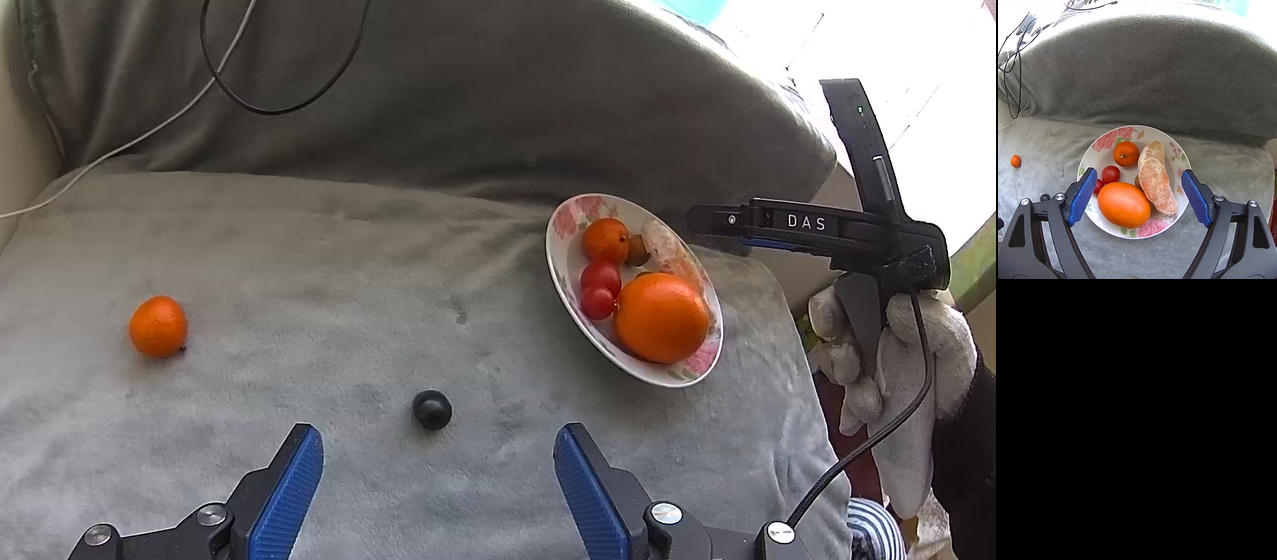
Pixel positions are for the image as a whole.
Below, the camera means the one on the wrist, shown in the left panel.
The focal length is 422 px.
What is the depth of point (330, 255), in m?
0.280
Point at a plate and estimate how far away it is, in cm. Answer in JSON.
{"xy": [560, 247], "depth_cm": 30.9}
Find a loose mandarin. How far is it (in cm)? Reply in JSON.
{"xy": [156, 327], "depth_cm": 19.8}
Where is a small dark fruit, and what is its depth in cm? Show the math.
Pixel: (433, 409)
Endpoints: (417, 394), (445, 425)
Span in the image = sqrt((445 - 417)**2 + (425 - 394)**2) = 42 px
Real span ~ 2.4 cm
Distance = focal length * real span / span in the image = 422 * 2.4 / 42 = 24.1 cm
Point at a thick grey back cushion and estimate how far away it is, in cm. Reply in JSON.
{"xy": [447, 68], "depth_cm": 26.8}
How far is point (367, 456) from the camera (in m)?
0.221
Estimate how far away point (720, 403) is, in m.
0.303
